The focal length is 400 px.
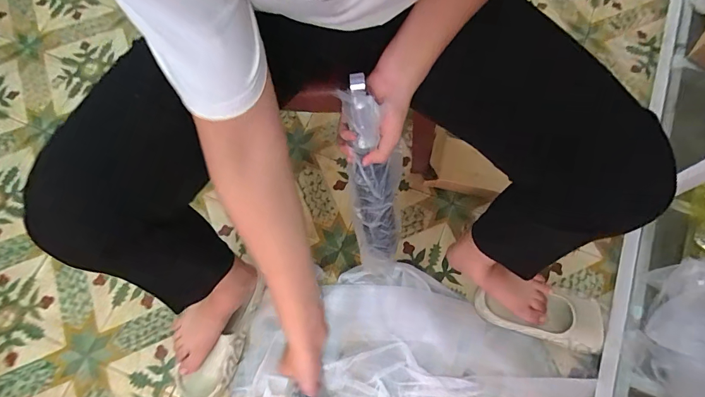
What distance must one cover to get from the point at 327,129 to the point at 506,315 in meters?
0.574

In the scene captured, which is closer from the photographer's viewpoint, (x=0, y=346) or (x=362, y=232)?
(x=362, y=232)

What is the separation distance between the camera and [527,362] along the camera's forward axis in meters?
0.774

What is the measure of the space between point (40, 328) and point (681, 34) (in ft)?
5.186

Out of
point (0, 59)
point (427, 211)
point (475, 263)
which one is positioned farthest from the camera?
point (0, 59)

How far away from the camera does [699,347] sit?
0.637m

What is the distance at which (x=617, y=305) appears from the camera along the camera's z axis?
78.6 cm

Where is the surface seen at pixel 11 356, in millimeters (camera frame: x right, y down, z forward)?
(-684, 316, 810)

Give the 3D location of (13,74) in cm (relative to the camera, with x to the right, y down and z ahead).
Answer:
(-85.8, -31.3, 102.1)

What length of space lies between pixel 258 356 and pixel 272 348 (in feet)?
0.117

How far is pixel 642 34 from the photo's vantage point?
108.6cm

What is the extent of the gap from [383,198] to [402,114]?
118 millimetres

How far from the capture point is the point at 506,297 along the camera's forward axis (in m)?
0.775

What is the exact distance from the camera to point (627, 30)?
1.101 metres

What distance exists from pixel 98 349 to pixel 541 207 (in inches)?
33.93

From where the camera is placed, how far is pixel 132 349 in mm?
820

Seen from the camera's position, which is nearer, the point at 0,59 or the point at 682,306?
the point at 682,306

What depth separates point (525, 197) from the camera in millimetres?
567

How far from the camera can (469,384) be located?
0.773 meters

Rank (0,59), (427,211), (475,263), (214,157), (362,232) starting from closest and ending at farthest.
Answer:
(214,157) < (362,232) < (475,263) < (427,211) < (0,59)

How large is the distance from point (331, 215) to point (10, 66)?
2.997 feet

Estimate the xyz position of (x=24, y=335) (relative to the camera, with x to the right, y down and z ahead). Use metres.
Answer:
(-0.668, 0.279, 0.824)

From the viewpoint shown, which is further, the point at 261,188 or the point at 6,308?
the point at 6,308
